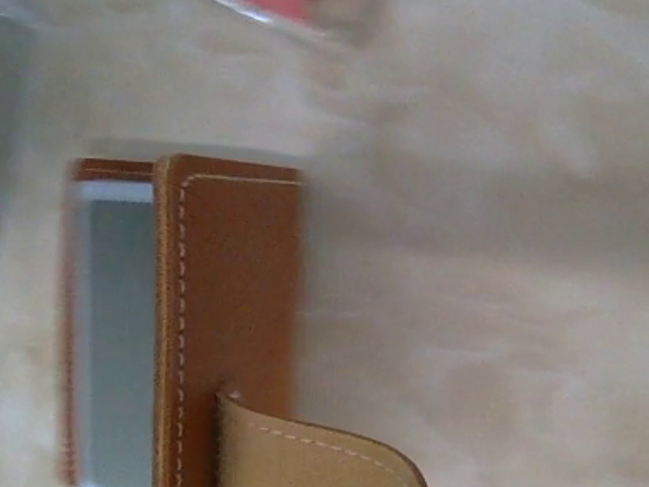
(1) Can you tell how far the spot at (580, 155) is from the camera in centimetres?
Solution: 15.1 cm
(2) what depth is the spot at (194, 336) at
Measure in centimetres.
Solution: 14.1 cm
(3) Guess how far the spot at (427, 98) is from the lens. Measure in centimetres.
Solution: 17.0 cm
